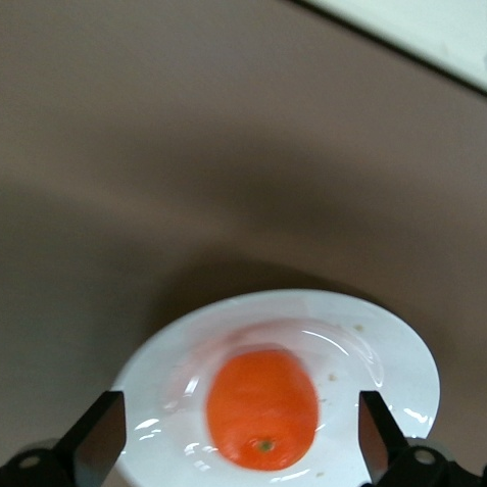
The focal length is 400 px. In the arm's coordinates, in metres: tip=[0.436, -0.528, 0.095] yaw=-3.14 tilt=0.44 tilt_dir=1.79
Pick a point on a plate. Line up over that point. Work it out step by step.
Plate: at (397, 357)
Going straight down, the gripper lands at: (235, 294)
Offset right in the image ≈ 0.109 m
Offset up in the image ≈ -0.066 m
Image right, in the arm's axes = (cos(yaw), sin(yaw)) = (cos(-3.14), sin(-3.14)) = (-1.000, -0.002)
Image up, in the arm's axes = (-sin(yaw), cos(yaw)) = (0.002, -1.000)
Move = offset right * image right + offset up * image up = 0.109 * (-1.000, -0.002) + (-0.066) * (0.002, -1.000) = (-0.109, 0.066) m
New position = tip + move = (0.436, -0.528) + (-0.109, 0.066) = (0.327, -0.462) m
Length of the move = sqrt((-0.109)^2 + 0.066^2) = 0.127 m
Lined up before the move (within 0.02 m)? 0.127 >= 0.02, so no
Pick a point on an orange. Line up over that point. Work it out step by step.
Orange: at (262, 409)
Going straight down, the gripper lands at: (235, 294)
Offset right in the image ≈ 0.012 m
Offset up in the image ≈ -0.070 m
Image right, in the arm's axes = (cos(yaw), sin(yaw)) = (cos(-3.14), sin(-3.14)) = (-1.000, -0.002)
Image up, in the arm's axes = (-sin(yaw), cos(yaw)) = (0.002, -1.000)
Move = offset right * image right + offset up * image up = 0.012 * (-1.000, -0.002) + (-0.070) * (0.002, -1.000) = (-0.012, 0.070) m
New position = tip + move = (0.436, -0.528) + (-0.012, 0.070) = (0.424, -0.458) m
Length of the move = sqrt((-0.012)^2 + 0.070^2) = 0.071 m
Lined up before the move (within 0.02 m)? 0.071 >= 0.02, so no
